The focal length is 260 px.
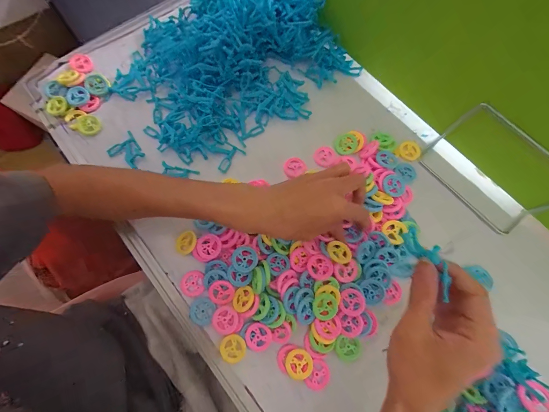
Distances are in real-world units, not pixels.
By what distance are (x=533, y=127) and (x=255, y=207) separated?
17.17 inches

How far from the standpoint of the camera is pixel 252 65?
1.239 feet

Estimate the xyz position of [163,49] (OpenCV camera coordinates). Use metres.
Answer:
(-0.171, -0.241, 0.406)

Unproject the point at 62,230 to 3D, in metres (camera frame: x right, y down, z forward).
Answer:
(-0.497, 0.057, 0.618)

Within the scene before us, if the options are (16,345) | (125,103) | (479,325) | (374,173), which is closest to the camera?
(479,325)

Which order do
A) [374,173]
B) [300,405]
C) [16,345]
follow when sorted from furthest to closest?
[374,173]
[300,405]
[16,345]

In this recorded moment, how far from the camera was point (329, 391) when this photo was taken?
0.966 ft

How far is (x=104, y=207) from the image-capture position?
0.280 m

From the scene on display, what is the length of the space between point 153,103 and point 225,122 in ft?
0.384

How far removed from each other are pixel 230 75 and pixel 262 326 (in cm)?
33.2

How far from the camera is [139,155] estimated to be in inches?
14.14

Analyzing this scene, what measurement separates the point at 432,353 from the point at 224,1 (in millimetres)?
457

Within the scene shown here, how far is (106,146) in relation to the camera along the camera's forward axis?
36.8 centimetres

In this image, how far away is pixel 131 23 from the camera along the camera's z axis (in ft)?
1.395

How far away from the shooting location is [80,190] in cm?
26.8

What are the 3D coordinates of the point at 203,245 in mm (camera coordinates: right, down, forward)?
(-85, 47, 317)

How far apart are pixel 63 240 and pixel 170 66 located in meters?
0.519

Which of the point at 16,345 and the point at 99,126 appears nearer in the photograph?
the point at 16,345

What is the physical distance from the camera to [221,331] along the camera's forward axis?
0.297m

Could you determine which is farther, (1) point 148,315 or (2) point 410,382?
(1) point 148,315

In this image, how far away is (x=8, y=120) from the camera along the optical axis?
92.4 centimetres

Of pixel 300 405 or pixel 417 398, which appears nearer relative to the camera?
pixel 417 398

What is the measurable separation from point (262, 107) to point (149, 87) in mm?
174
